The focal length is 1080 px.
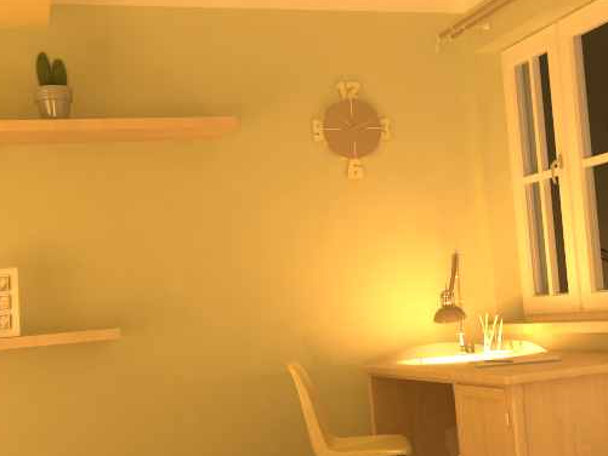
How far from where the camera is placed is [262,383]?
4.61 m

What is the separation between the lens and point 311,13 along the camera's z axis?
4.83 meters

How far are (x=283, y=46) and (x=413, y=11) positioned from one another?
2.14 feet

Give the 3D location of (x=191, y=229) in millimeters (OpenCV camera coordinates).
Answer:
(-468, 10, 4585)

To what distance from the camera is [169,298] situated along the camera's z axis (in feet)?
14.9

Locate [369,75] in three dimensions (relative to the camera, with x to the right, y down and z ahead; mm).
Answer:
(297, -684, 4881)

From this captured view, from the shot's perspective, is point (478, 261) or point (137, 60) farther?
point (478, 261)

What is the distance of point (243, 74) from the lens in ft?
15.5

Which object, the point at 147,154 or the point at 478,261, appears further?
the point at 478,261

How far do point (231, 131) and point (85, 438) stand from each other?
1370 mm

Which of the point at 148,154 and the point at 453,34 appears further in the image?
the point at 453,34

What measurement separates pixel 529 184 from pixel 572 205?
16.0 inches

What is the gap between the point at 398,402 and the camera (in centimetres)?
459

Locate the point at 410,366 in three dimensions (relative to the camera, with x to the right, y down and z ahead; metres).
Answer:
(0.42, 0.55, 4.22)

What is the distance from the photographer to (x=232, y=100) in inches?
185

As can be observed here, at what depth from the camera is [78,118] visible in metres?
4.50

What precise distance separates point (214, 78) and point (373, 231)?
95 centimetres

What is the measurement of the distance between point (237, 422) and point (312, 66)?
1.59 meters

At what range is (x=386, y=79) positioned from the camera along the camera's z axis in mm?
4905

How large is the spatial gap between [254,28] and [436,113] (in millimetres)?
907

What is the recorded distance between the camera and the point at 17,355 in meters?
4.35
